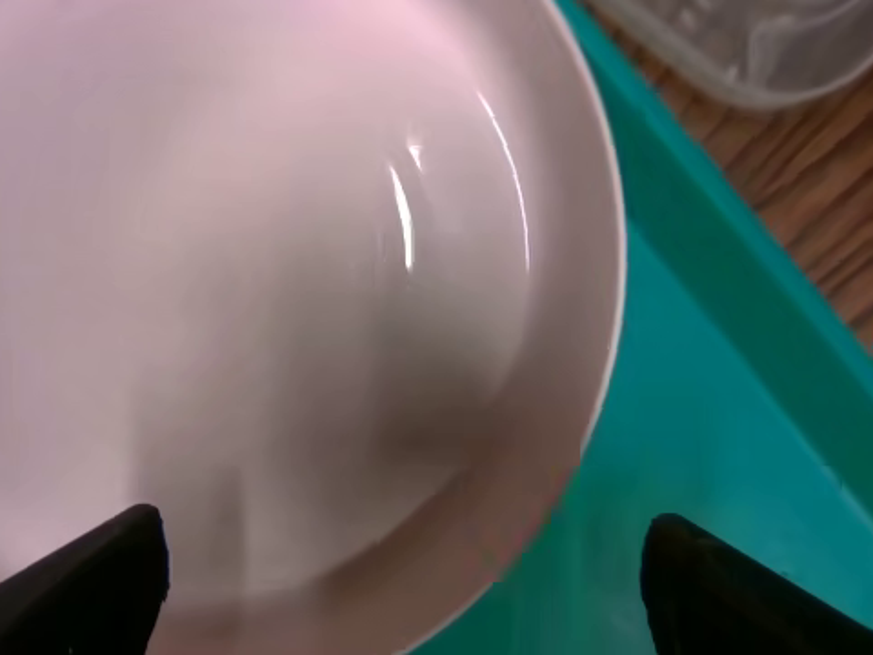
Want the teal tray near (x=762, y=437) closer to the image centre? Push it from which side, right or left?
Answer:
right
Cutting the print down the middle and keeping only the right piece, would you still have most of the teal tray near (x=762, y=437)?
Answer:
yes
